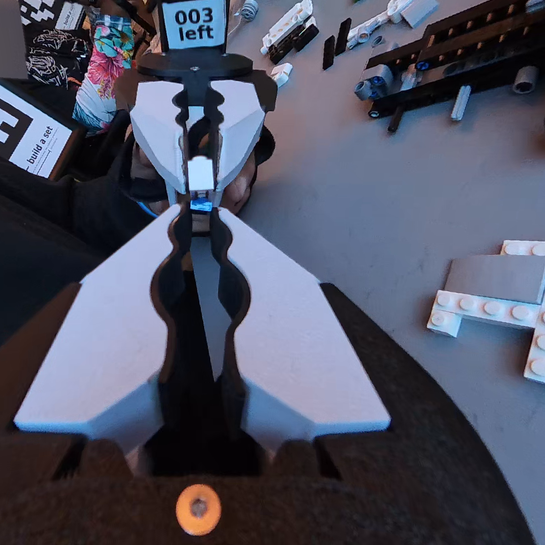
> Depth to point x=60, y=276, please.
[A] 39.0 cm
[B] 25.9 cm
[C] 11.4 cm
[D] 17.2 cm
B
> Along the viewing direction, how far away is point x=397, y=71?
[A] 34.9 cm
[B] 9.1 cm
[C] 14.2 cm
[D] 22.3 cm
D
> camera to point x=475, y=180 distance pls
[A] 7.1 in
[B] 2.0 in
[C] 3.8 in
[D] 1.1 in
A
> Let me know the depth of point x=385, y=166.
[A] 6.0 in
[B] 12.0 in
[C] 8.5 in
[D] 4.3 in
C
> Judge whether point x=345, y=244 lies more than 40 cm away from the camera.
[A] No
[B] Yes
A
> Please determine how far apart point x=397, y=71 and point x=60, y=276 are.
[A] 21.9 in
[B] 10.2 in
B
